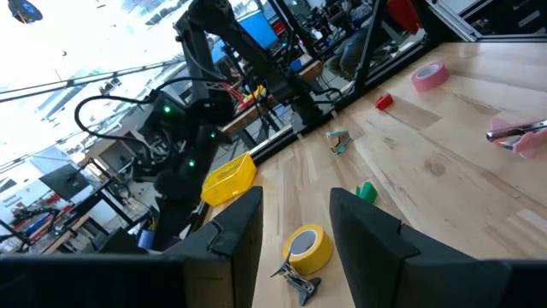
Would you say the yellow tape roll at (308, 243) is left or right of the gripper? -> right
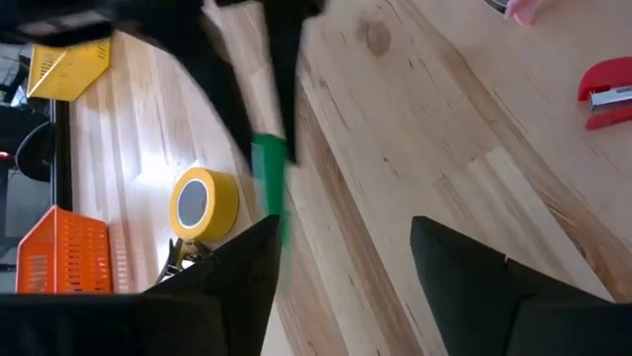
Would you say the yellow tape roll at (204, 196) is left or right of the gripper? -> left
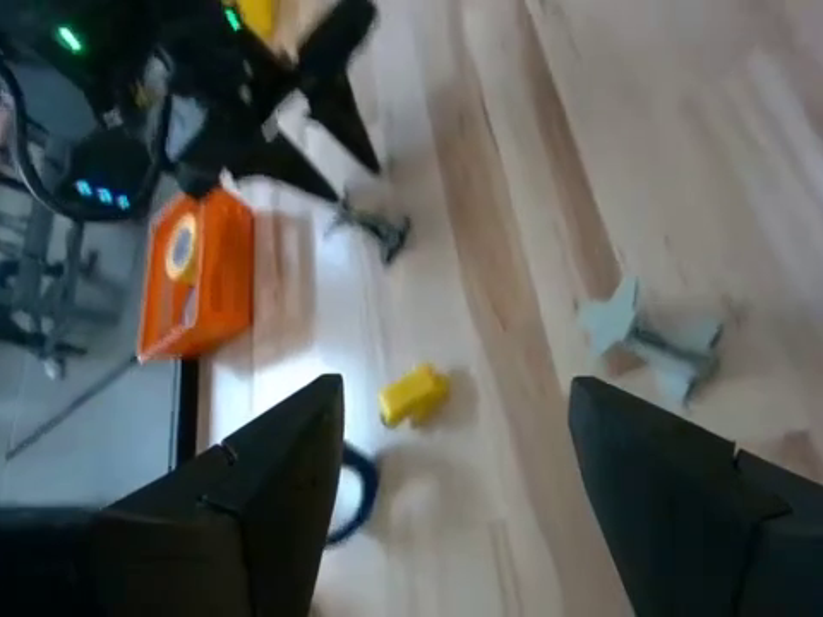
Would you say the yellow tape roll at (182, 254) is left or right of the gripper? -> left
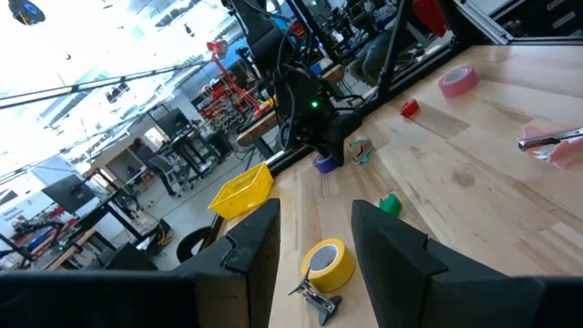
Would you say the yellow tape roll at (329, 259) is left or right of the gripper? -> right
